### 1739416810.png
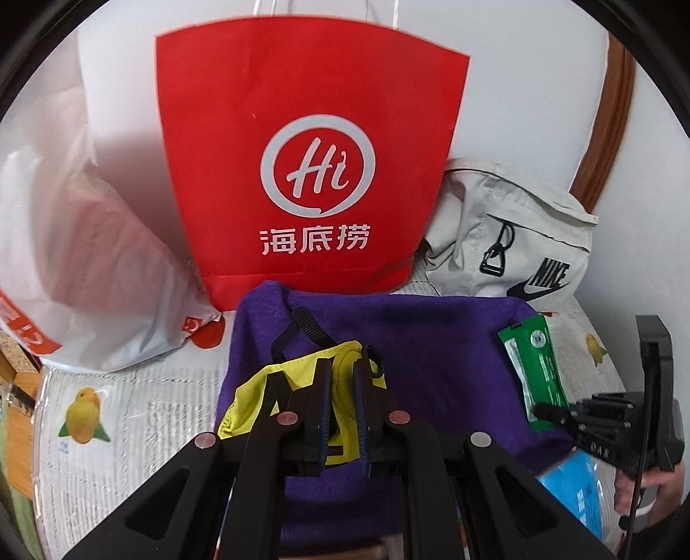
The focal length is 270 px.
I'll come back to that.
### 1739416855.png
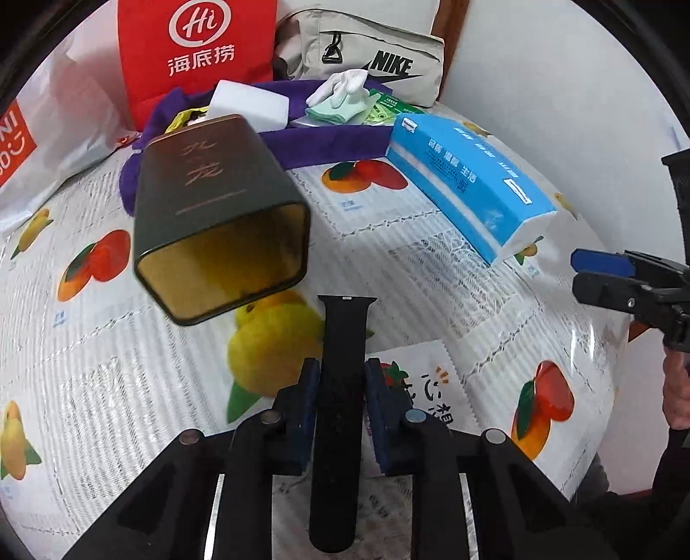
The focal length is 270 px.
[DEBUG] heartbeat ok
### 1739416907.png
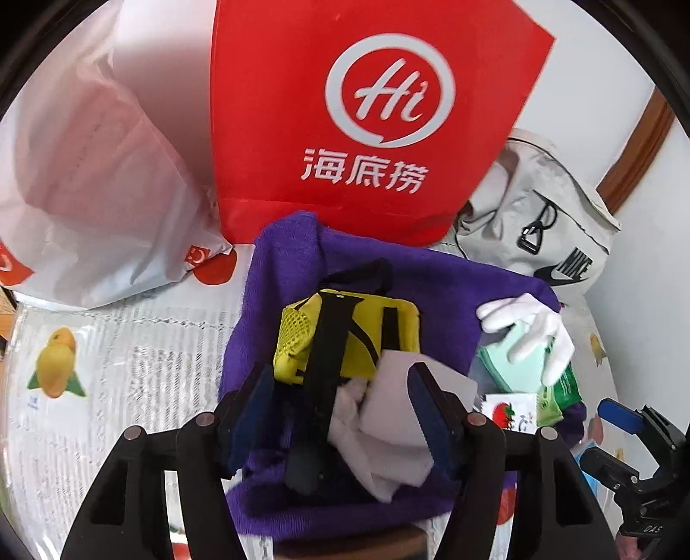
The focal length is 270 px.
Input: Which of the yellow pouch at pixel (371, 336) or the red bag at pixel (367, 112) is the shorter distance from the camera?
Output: The red bag.
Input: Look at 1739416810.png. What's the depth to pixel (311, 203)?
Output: 19.8 centimeters.
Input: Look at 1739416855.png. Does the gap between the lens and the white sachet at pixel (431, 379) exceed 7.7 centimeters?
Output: Yep.
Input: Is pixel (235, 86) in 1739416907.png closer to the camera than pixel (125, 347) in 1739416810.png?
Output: Yep.
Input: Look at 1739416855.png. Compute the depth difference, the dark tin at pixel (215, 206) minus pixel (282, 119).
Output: -12.0 centimeters.
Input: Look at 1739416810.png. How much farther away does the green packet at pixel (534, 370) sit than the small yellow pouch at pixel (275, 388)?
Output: 6.2 centimeters.
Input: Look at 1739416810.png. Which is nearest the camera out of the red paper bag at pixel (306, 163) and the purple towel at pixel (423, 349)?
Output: The red paper bag.
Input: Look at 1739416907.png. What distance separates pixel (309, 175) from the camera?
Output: 17.8 centimeters.
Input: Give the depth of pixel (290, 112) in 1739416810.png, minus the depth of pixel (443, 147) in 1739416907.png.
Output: -2.7 centimeters.
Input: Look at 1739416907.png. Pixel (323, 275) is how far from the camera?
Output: 20.7 centimeters.
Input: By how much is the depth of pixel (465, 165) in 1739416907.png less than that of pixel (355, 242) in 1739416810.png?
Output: 5.6 centimeters.
